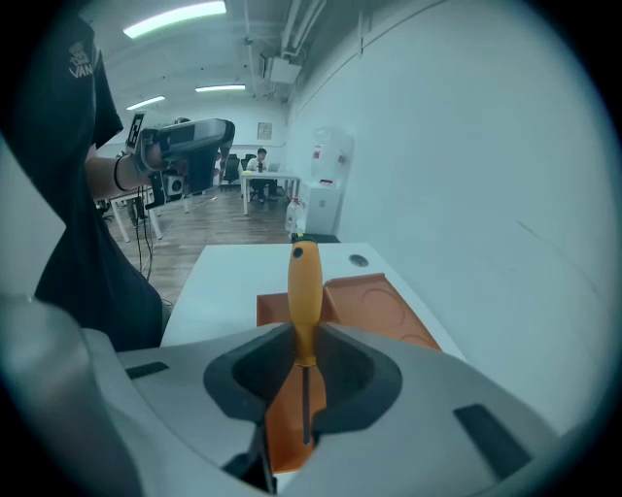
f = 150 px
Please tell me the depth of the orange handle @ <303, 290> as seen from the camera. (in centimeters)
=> approx. 10.4 cm
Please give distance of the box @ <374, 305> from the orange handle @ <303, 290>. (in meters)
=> approx. 0.184 m
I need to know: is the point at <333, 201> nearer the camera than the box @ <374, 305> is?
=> no
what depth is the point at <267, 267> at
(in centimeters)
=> approx. 38.4 cm
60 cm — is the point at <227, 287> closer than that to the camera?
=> yes
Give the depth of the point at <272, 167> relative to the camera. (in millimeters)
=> approx. 2699 mm
